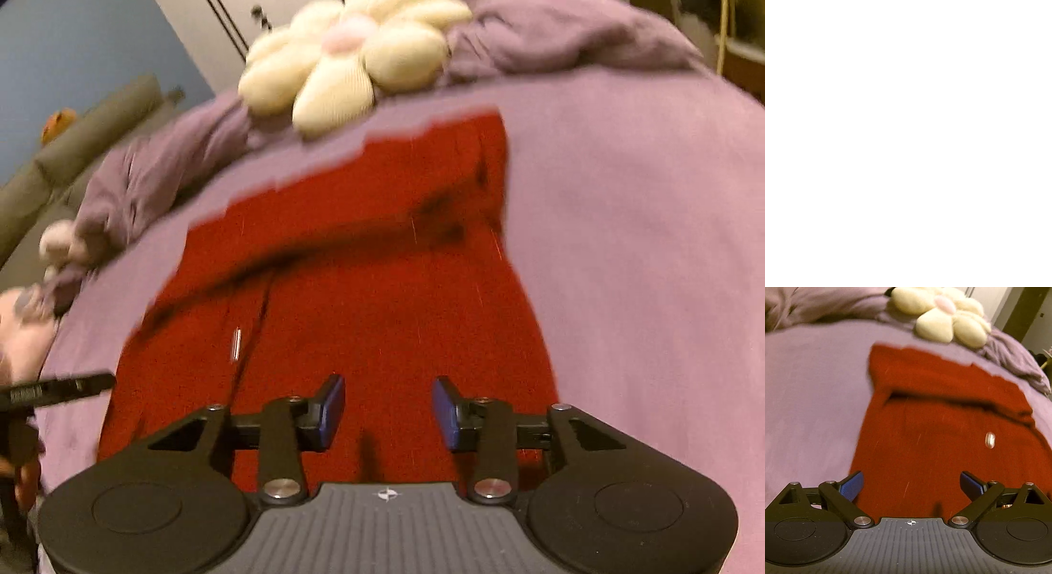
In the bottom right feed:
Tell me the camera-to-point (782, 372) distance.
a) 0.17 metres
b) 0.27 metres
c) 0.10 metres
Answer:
b) 0.27 metres
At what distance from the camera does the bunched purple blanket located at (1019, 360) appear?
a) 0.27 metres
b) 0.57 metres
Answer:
b) 0.57 metres
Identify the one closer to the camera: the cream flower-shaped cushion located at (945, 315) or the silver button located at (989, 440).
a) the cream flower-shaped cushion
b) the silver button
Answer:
b) the silver button
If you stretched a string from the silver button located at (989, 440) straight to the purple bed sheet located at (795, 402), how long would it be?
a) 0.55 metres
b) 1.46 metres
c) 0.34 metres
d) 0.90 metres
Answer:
c) 0.34 metres
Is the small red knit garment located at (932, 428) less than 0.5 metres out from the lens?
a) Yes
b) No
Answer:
a) Yes
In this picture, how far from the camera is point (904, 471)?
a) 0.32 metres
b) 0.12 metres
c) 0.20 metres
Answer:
c) 0.20 metres
